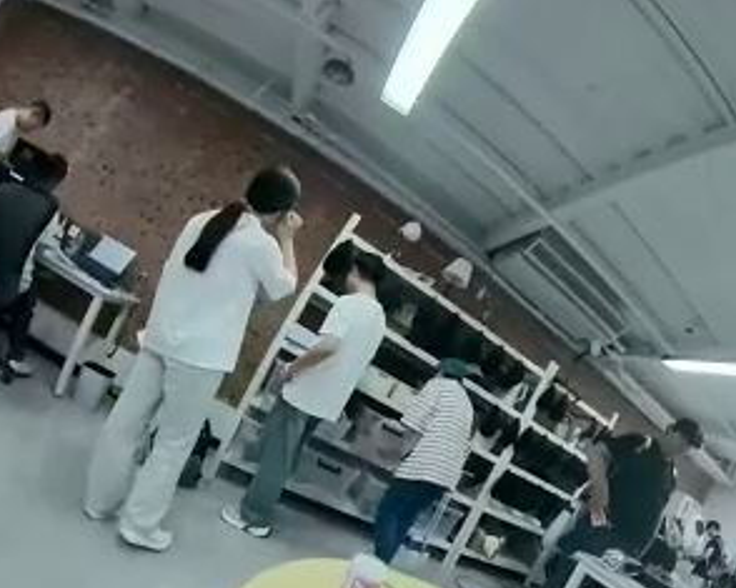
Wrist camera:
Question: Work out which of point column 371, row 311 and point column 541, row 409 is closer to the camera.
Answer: That would be point column 371, row 311.

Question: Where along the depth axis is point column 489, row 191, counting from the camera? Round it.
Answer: Its depth is about 3.2 m.

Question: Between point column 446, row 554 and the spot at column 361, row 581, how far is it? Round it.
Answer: It comes to 2.8 m.

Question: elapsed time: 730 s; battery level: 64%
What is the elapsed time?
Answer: The elapsed time is 730 s.

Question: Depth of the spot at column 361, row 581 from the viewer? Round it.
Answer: About 0.4 m from the camera.

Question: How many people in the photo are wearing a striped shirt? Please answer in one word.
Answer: One

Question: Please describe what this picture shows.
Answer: The picture shows a tilted view of a room with a brick wall, where several people stand near white shelves filled with dark items and storage bins.

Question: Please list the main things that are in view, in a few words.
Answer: People, shelves, bins, laptop, tables, ceiling lights

